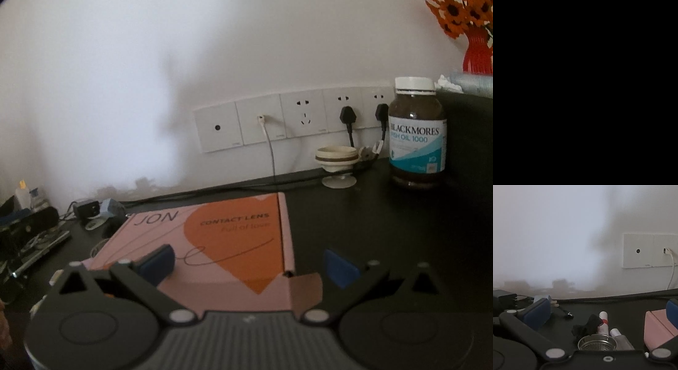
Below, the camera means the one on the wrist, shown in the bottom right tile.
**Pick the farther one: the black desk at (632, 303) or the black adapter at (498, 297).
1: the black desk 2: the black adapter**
1

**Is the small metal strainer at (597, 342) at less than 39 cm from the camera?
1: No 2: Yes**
2

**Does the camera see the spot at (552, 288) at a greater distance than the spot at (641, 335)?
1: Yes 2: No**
1

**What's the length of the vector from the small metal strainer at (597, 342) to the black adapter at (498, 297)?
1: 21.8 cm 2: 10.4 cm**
1

